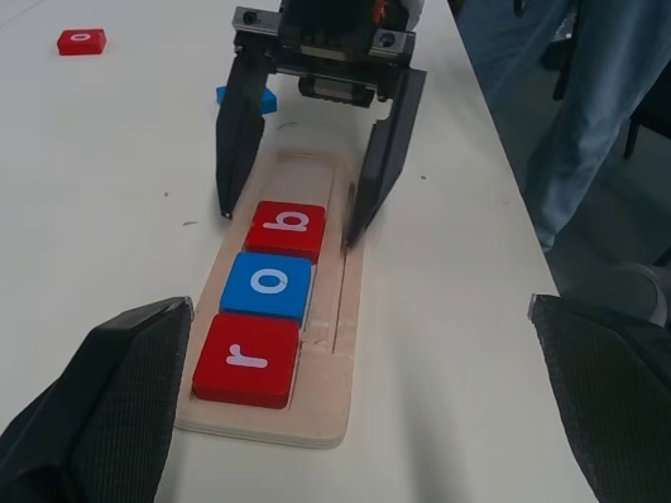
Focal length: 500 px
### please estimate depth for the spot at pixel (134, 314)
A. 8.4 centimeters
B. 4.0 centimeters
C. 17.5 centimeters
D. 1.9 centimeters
A. 8.4 centimeters

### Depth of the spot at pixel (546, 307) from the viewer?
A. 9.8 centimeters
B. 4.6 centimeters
A. 9.8 centimeters

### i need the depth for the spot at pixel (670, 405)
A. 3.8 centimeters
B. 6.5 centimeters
B. 6.5 centimeters

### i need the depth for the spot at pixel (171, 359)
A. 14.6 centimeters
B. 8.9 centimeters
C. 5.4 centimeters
B. 8.9 centimeters

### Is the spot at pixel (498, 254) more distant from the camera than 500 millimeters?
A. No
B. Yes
A. No

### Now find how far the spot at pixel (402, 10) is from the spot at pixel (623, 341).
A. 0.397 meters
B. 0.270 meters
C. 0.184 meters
C. 0.184 meters

